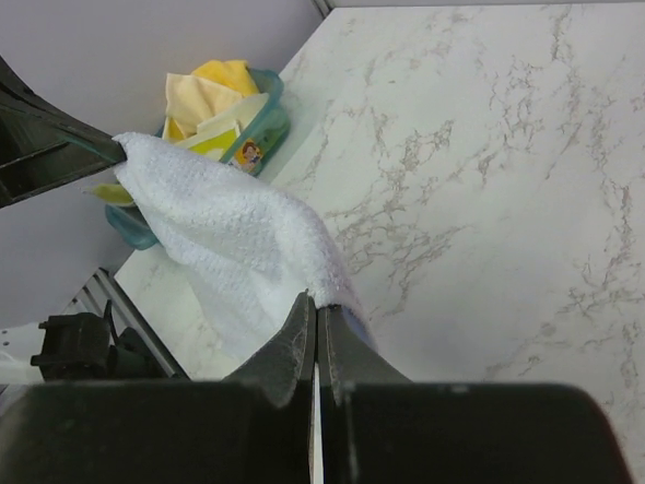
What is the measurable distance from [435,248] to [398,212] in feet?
0.249

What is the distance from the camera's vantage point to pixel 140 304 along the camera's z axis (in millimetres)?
709

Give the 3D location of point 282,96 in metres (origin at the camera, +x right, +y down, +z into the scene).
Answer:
(-0.076, -0.277, 0.813)

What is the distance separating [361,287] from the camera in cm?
50.5

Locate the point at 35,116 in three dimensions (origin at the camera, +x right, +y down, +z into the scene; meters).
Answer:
(-0.180, -0.079, 0.265)

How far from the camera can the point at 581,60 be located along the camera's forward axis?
511 millimetres

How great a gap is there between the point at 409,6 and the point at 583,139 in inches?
17.97

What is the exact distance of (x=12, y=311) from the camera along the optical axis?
758 millimetres

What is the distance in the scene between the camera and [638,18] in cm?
50.1

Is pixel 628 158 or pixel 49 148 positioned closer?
pixel 49 148

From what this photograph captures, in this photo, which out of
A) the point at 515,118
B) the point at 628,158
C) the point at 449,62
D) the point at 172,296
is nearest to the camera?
the point at 628,158

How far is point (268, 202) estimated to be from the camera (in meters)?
0.184

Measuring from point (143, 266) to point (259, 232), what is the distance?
644mm

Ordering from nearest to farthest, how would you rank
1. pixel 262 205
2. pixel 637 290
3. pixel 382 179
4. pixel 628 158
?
pixel 262 205 → pixel 637 290 → pixel 628 158 → pixel 382 179

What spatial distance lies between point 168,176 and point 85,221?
646 mm

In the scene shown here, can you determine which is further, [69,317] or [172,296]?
[172,296]

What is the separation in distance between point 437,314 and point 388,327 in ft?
0.180

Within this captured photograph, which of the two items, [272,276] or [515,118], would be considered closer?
[272,276]

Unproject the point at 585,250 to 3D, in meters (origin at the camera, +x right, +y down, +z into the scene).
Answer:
(0.248, 0.008, 0.399)

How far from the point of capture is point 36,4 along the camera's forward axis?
63.0cm

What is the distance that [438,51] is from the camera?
2.136ft

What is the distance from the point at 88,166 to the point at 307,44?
27.42 inches

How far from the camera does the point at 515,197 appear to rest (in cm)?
46.3
